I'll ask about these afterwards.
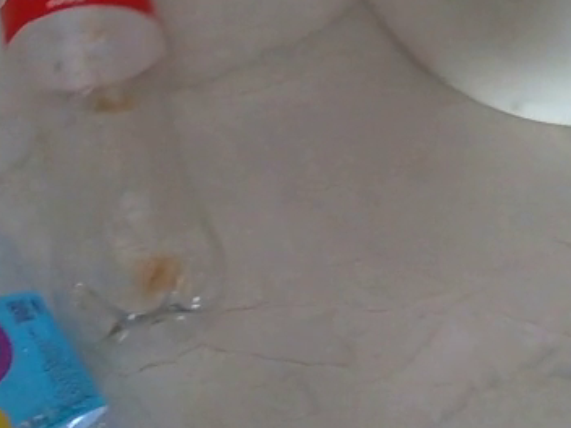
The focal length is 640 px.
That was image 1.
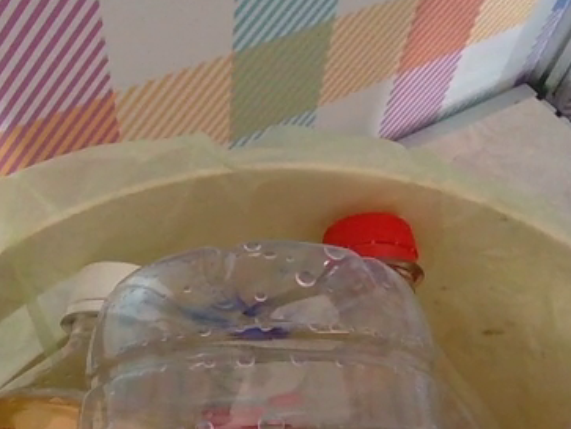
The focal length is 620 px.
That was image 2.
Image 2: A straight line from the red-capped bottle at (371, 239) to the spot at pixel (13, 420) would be 4.3 inches long.
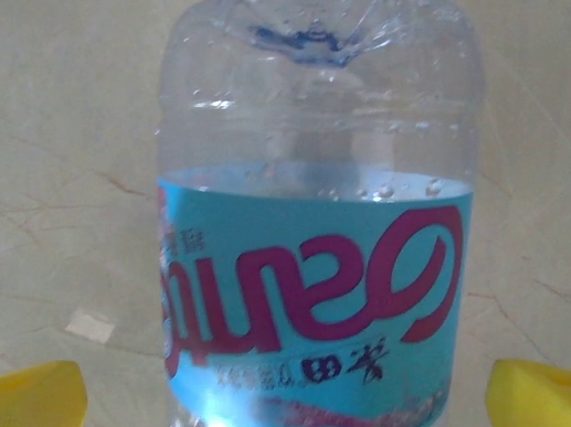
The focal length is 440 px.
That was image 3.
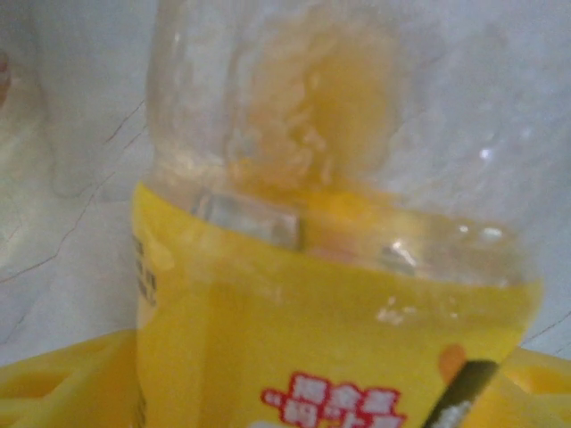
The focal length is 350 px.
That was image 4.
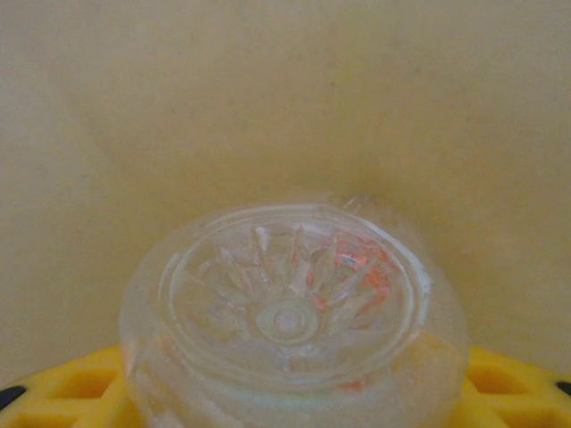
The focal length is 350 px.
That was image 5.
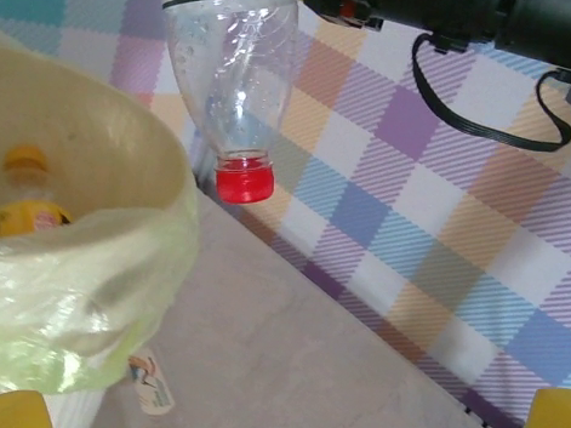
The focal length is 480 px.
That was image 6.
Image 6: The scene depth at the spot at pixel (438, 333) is 30.4 inches.
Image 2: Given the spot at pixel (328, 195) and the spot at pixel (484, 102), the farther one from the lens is the spot at pixel (484, 102).
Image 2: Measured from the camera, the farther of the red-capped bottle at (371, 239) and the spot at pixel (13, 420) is the red-capped bottle at (371, 239).
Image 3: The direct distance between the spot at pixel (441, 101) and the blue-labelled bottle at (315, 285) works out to 3.7 inches.
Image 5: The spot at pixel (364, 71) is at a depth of 5.9 inches.
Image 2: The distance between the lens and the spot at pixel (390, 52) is 21.1 inches.
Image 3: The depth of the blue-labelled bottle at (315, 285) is 2.8 inches.
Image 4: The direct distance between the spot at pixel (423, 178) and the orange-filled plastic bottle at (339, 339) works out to 2.2 inches.
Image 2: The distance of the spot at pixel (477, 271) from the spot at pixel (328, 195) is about 2.1 inches.
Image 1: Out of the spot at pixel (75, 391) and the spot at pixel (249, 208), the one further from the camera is the spot at pixel (249, 208).
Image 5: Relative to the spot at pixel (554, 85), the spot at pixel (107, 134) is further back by 1.2 inches.
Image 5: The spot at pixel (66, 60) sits 4.5 inches from the camera.
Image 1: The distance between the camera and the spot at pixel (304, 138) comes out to 11.4 inches.
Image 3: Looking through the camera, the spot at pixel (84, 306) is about 5.5 inches away.
